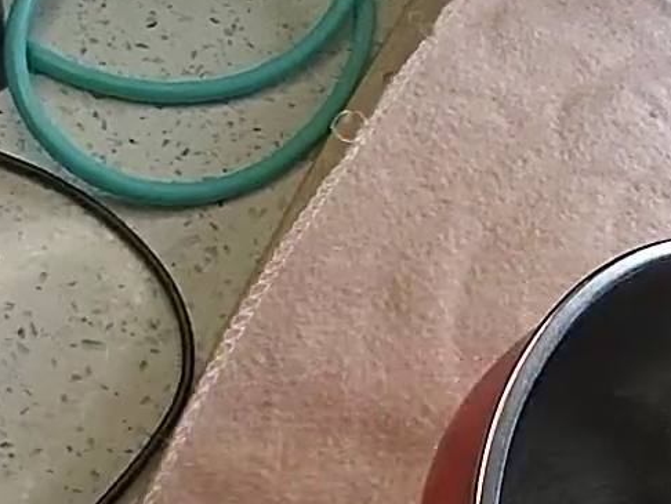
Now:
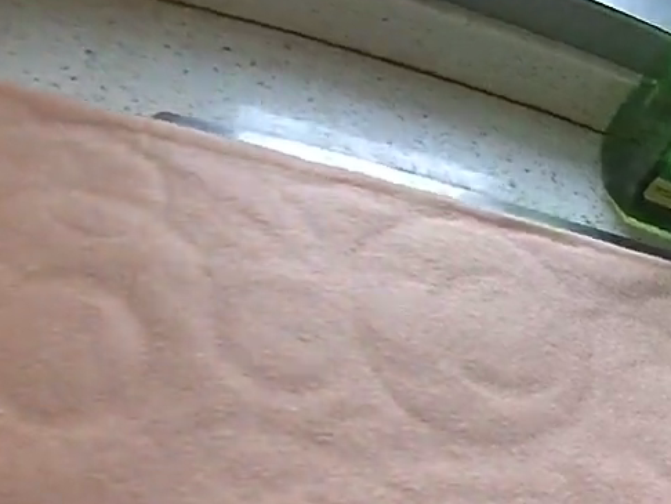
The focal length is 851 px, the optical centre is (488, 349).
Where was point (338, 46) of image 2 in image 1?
out of view
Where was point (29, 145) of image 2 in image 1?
out of view
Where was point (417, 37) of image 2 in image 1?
out of view
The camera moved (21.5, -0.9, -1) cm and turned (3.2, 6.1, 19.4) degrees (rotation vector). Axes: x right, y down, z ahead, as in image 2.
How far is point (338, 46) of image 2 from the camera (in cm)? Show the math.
Match in image 1: out of view, so can't triangulate
Estimated depth ≈ 49.6 cm
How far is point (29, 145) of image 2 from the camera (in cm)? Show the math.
Match in image 1: out of view, so can't triangulate
Estimated depth ≈ 32.6 cm
